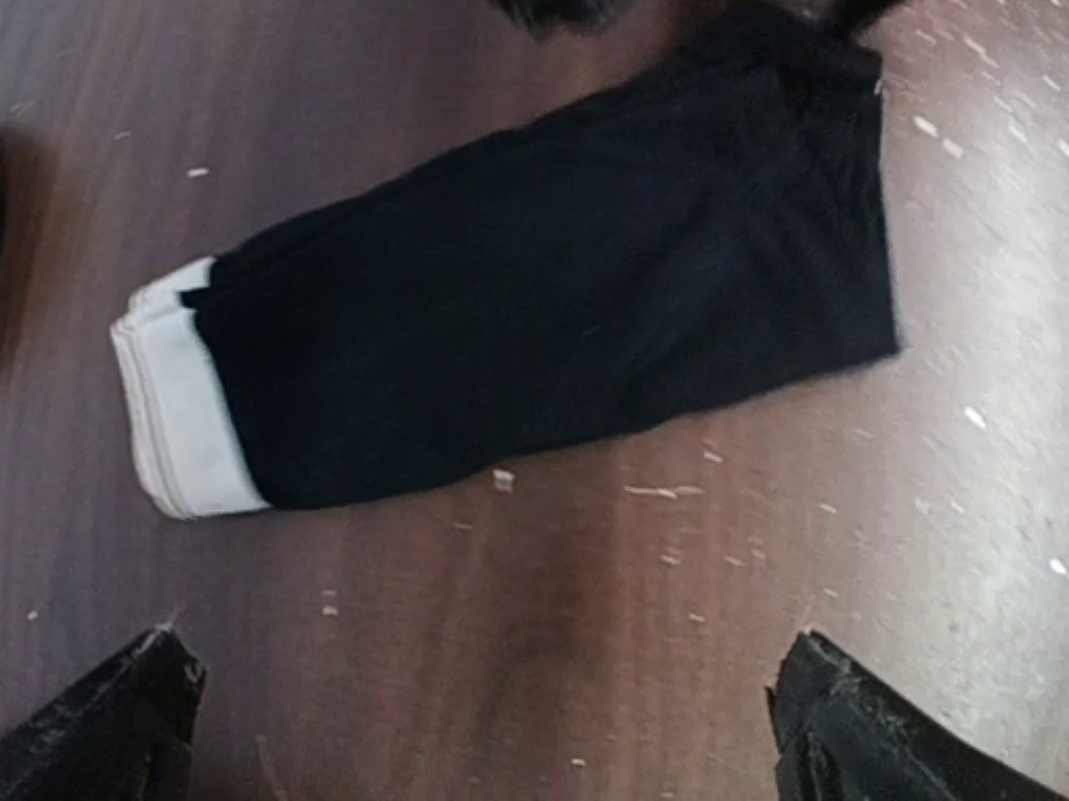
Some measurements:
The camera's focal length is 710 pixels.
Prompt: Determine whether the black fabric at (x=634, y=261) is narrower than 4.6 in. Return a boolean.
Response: true

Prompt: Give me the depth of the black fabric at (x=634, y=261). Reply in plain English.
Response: The camera is separated from the black fabric at (x=634, y=261) by 18.6 cm.

